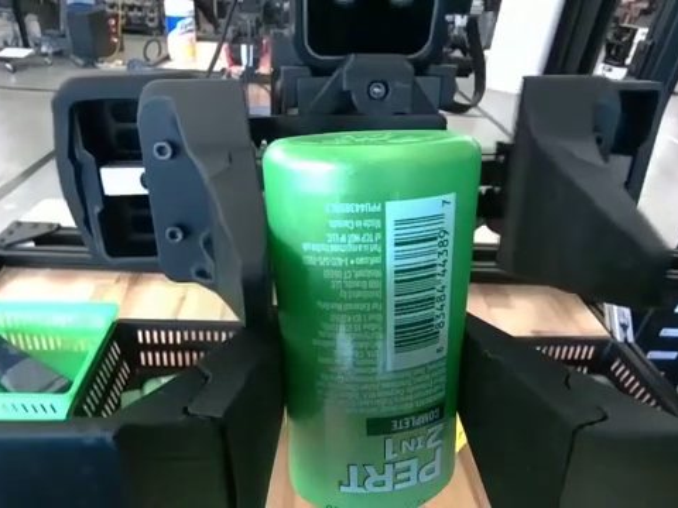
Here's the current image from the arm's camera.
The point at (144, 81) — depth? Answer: 130 mm
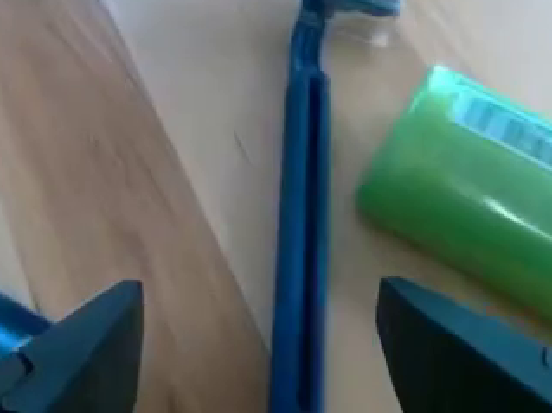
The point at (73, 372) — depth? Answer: 65 mm
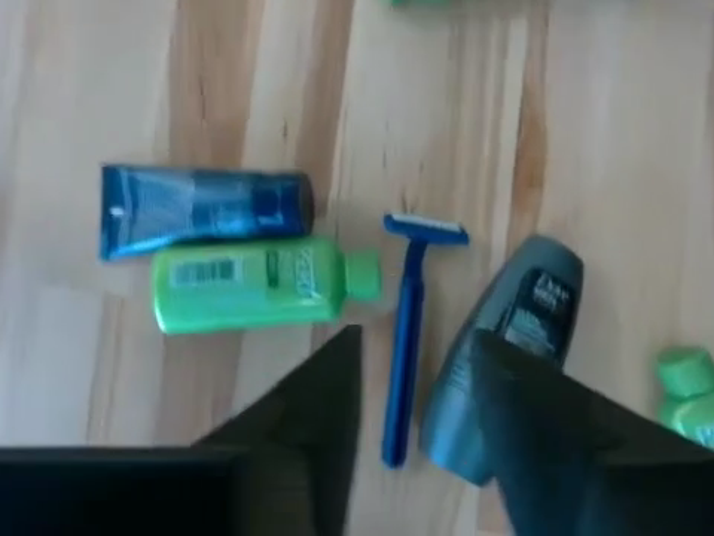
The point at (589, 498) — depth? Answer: 57 mm
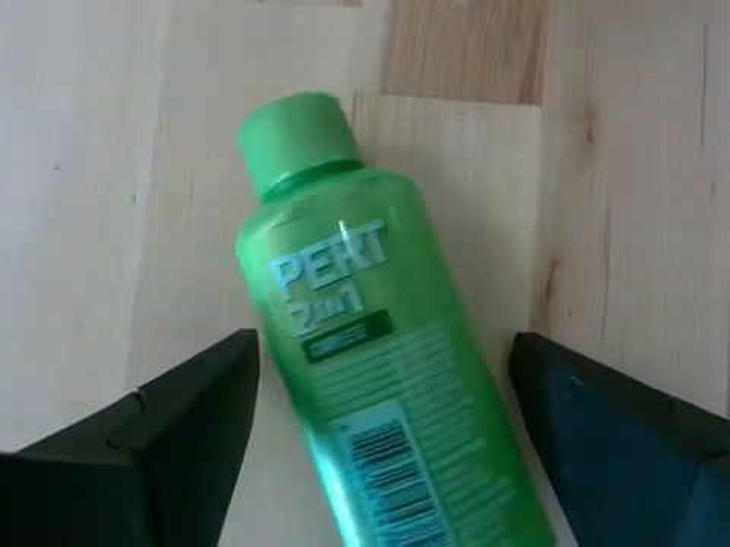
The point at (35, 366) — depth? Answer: 101 mm
